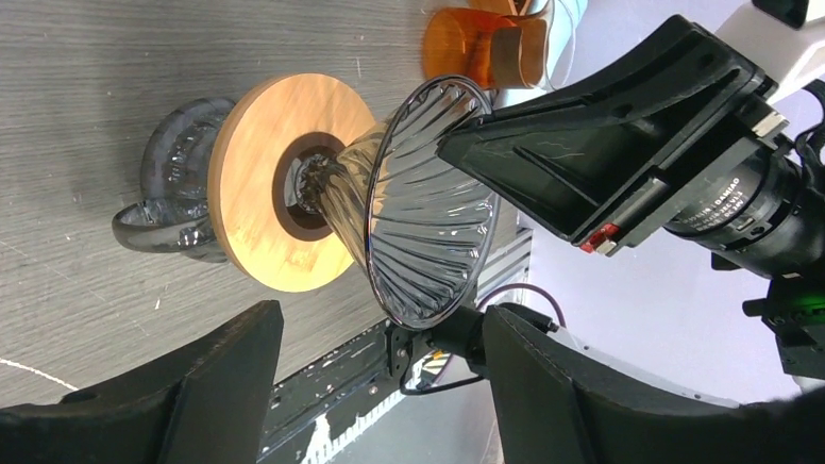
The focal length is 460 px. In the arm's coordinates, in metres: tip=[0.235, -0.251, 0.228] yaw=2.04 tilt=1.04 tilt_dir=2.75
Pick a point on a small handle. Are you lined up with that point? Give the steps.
Small handle: at (163, 226)
Going straight down, the gripper lands at: (166, 248)
Offset right in the picture ≈ 0.001 m
Offset up in the picture ≈ 0.011 m
Picture right, in the arm's axes = (cos(yaw), sin(yaw)) = (cos(2.04), sin(2.04)) = (-0.452, 0.892)
Picture up, in the arm's axes = (-sin(yaw), cos(yaw)) = (-0.892, -0.452)
Move = offset right × picture right + offset up × picture up = 0.001 × (-0.452, 0.892) + 0.011 × (-0.892, -0.452) = (-0.010, -0.004) m
New position = tip + move = (0.235, -0.251) + (-0.010, -0.004) = (0.225, -0.255) m
Distance to move = √((-0.010)² + (-0.004)²) = 0.011 m
Lined up (within 0.02 m)? 0.011 < 0.02, so yes
